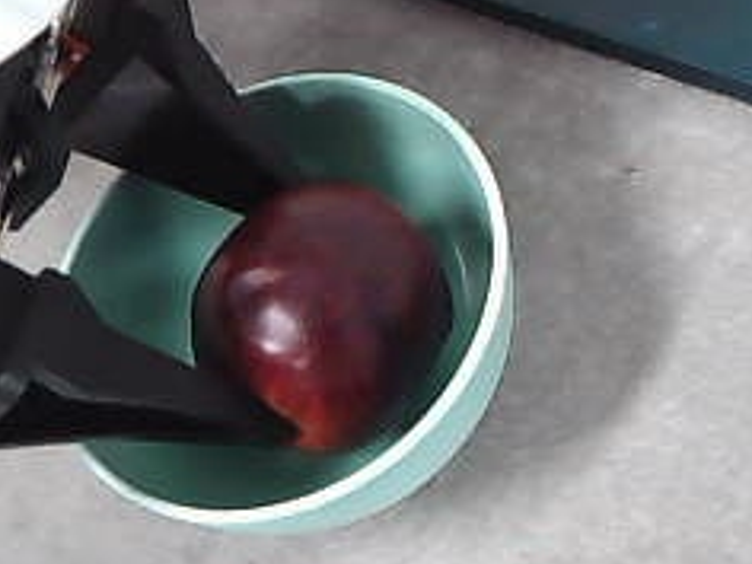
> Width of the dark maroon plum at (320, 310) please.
5.4 cm
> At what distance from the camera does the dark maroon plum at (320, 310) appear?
30.6 cm
